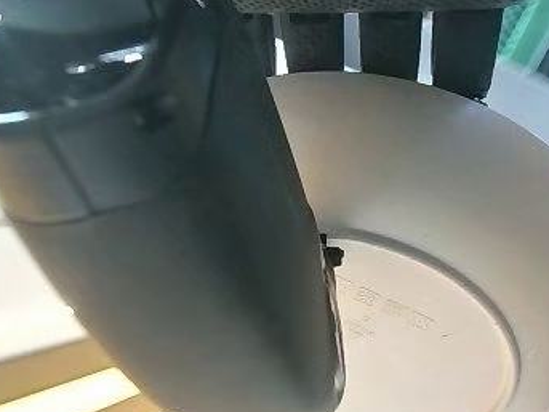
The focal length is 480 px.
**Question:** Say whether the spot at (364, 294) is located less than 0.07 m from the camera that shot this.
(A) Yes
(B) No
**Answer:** B

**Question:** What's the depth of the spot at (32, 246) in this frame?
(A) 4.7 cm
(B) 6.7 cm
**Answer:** B

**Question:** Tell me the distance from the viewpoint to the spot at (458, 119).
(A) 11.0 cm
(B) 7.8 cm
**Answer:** A

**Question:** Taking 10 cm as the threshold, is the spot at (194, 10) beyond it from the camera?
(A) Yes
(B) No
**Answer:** B

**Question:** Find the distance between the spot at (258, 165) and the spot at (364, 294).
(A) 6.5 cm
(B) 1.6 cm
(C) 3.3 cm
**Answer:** A

